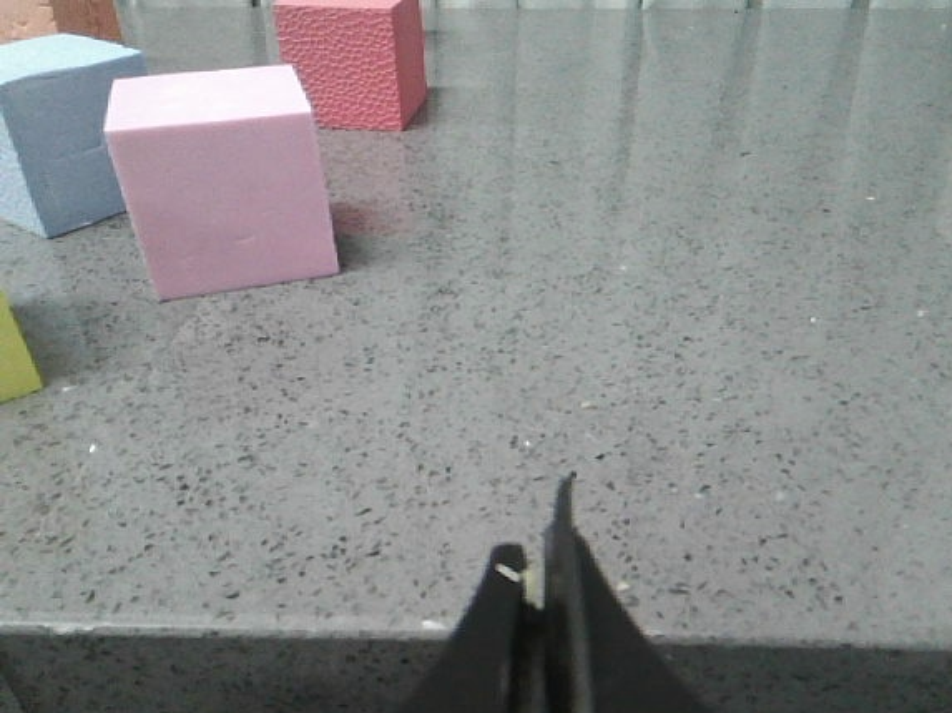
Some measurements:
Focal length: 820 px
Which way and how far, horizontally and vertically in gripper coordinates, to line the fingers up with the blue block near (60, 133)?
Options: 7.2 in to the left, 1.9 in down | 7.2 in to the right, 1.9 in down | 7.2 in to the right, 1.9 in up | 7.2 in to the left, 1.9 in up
7.2 in to the left, 1.9 in up
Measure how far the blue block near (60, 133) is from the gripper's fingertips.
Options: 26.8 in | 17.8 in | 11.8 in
11.8 in
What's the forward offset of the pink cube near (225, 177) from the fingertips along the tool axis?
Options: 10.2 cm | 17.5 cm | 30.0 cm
17.5 cm
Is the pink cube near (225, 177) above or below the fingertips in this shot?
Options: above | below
above
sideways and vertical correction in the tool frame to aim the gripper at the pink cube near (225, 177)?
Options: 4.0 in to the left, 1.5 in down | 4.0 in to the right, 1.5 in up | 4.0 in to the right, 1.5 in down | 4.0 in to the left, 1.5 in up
4.0 in to the left, 1.5 in up
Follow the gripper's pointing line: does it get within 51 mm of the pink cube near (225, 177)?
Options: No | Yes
No
